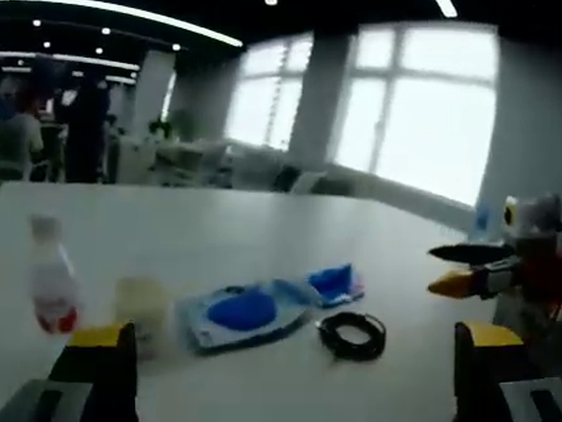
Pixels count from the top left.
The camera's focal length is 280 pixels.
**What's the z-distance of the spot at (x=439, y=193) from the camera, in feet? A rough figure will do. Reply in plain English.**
The range from the camera to the spot at (x=439, y=193) is 7 feet.

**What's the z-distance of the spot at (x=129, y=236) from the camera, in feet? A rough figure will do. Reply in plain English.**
The range from the camera to the spot at (x=129, y=236) is 2 feet.

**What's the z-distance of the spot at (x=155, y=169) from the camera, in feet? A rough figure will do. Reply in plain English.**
The range from the camera to the spot at (x=155, y=169) is 10 feet.

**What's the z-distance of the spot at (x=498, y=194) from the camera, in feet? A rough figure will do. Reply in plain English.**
The range from the camera to the spot at (x=498, y=194) is 6 feet.

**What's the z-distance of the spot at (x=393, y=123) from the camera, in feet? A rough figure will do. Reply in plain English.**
The range from the camera to the spot at (x=393, y=123) is 8 feet.

